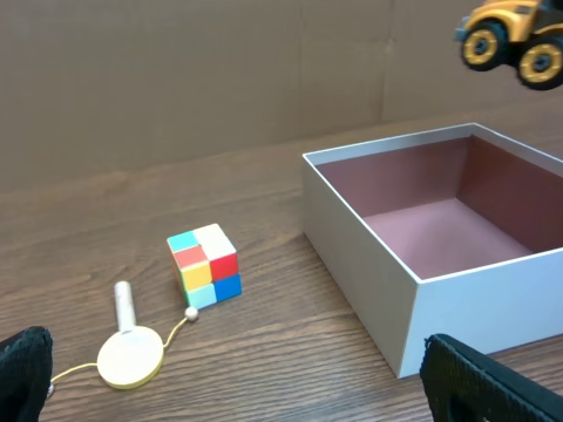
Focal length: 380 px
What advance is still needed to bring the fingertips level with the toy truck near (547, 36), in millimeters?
182 millimeters

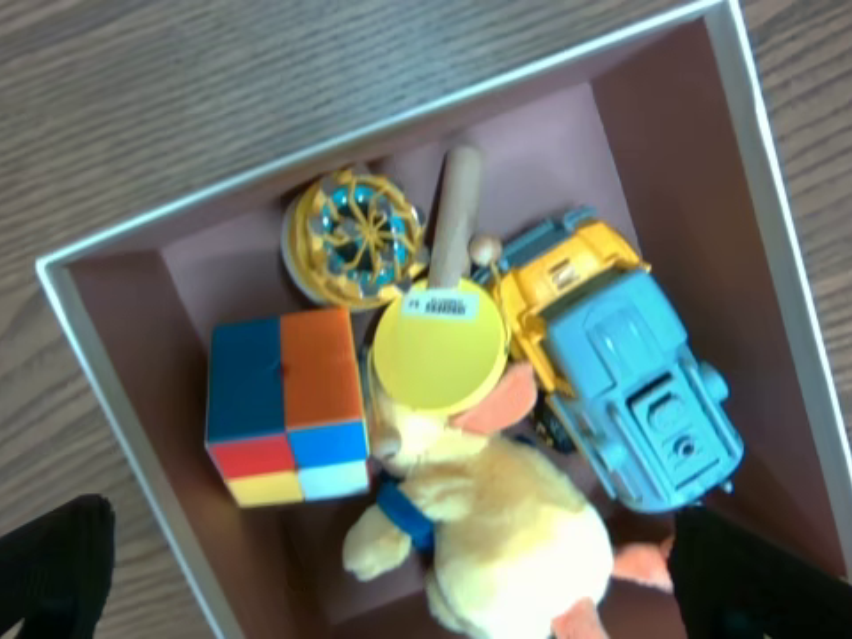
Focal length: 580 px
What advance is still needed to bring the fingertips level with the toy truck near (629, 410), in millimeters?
81 millimeters

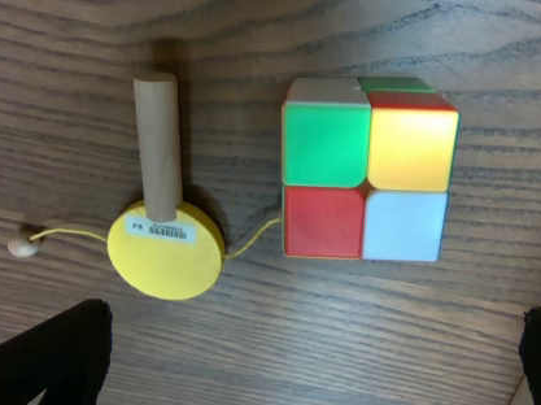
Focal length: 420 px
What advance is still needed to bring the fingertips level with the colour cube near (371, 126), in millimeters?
41 millimeters

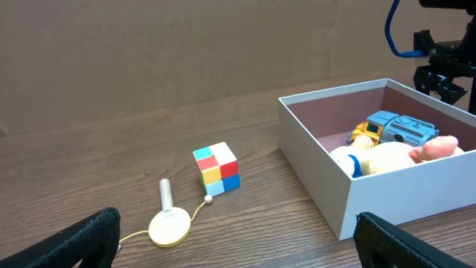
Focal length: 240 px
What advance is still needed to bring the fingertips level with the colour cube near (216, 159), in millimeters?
206 millimeters

